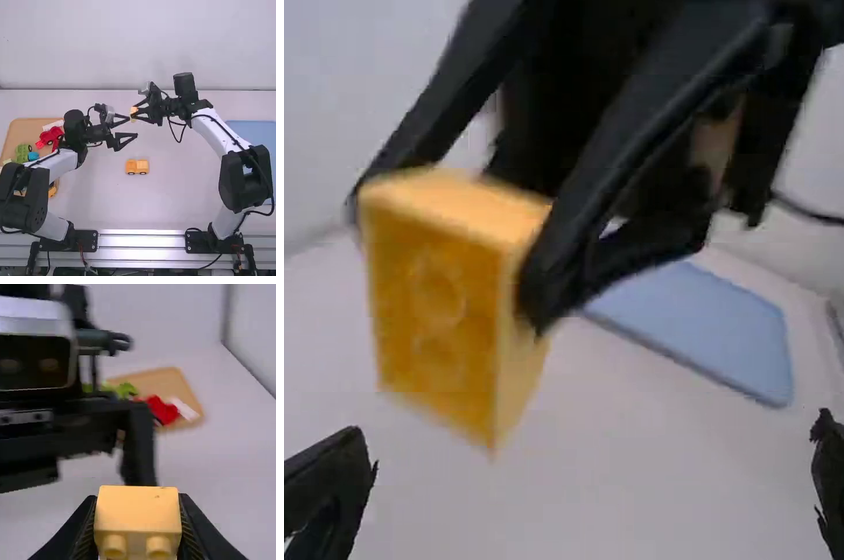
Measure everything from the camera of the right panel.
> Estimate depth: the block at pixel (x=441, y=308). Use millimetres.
78
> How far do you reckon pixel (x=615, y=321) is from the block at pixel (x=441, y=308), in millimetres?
500
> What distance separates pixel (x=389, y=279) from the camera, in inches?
3.2
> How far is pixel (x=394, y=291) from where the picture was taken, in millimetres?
82
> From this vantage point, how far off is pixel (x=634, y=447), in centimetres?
41.3
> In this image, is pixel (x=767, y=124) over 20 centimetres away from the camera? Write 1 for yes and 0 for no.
0
